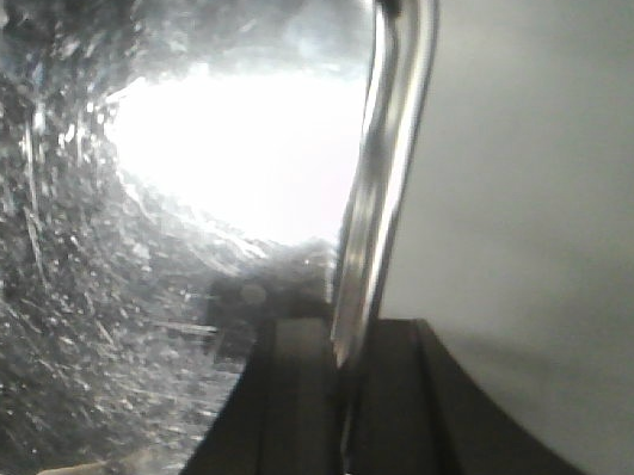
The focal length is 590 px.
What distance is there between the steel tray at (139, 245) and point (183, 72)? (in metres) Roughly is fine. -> 0.04 metres.
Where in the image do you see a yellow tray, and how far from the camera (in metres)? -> Not in the image.
